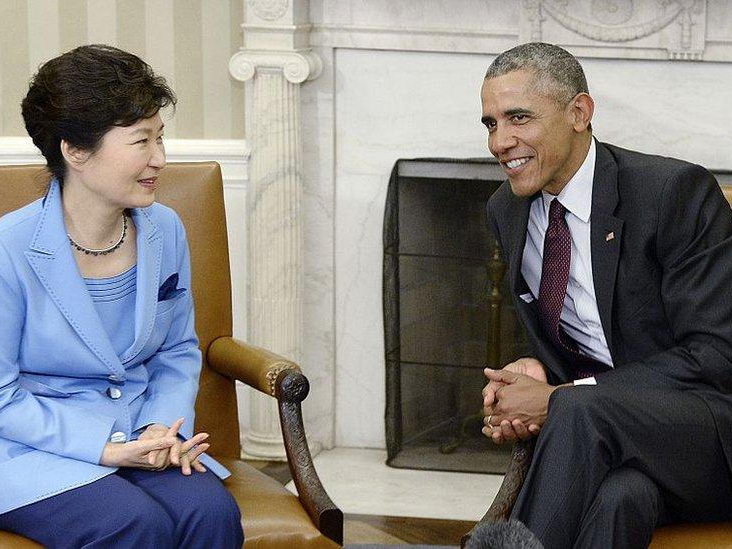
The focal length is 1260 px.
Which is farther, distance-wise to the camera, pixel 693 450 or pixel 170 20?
pixel 170 20

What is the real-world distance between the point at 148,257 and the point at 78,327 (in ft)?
0.66

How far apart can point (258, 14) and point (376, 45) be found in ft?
1.26

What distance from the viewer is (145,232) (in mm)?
2450

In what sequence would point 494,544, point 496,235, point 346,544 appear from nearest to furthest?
point 494,544, point 496,235, point 346,544

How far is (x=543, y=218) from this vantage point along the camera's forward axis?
104 inches

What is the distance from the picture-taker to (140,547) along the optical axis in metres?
2.18

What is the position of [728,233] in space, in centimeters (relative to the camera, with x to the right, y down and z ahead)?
(69, -8, 241)

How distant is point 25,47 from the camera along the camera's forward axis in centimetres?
405

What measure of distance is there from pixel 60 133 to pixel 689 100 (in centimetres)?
222

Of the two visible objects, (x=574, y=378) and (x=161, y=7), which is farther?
(x=161, y=7)

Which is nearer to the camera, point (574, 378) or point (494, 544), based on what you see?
point (494, 544)

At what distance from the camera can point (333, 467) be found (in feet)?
13.5

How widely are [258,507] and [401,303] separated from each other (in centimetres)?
180

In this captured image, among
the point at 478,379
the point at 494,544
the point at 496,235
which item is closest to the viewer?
the point at 494,544

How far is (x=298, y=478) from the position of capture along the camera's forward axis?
95.5 inches

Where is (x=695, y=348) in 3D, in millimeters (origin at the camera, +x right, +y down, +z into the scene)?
(614, 138, 2352)

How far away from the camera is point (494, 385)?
2.43 metres

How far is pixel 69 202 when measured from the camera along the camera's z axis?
2.41 metres

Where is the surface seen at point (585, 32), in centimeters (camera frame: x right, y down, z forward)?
(67, -74, 386)

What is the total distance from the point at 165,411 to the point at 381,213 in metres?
1.80

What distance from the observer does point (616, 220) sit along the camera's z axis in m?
2.46

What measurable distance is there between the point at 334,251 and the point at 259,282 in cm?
29
